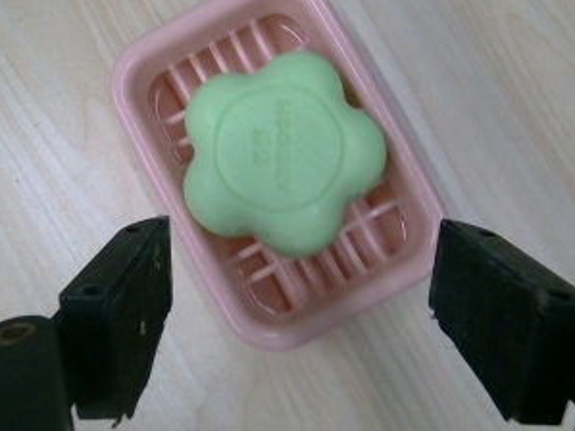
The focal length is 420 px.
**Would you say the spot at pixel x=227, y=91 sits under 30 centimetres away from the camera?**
Yes

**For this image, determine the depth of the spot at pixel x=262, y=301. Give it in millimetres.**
148

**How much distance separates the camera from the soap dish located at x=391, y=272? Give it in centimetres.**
14.5

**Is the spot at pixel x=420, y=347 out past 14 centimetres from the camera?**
Yes

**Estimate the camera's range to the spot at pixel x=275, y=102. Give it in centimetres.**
12.5

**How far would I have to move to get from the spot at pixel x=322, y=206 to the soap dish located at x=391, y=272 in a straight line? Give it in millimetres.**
38

